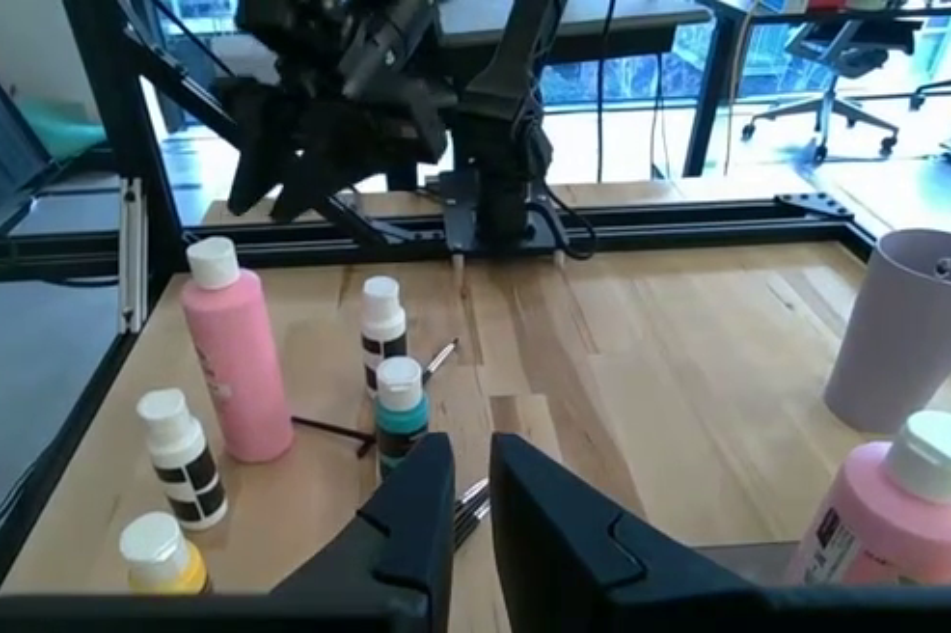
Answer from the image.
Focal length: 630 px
Tell me how wide the wide pink bottle at (220, 298) is.
1) 10 mm 2) 47 mm 3) 22 mm
=> 2)
Which is the closer of the two, the black-and-white bottle at (382, 317) or the paint bottle at (400, 408)?
1) the paint bottle 2) the black-and-white bottle
=> 1)
Looking at this photo, what's the depth of the wide pink bottle at (220, 298)?
1) 106 mm 2) 375 mm 3) 199 mm
=> 2)
